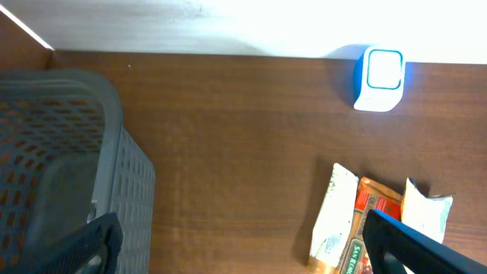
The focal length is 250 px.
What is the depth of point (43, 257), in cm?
6.6
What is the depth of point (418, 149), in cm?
55.6
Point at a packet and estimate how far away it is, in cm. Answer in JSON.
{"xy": [332, 227], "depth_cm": 47.0}
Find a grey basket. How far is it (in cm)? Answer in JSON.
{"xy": [77, 168], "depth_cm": 52.6}
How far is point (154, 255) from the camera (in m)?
0.489
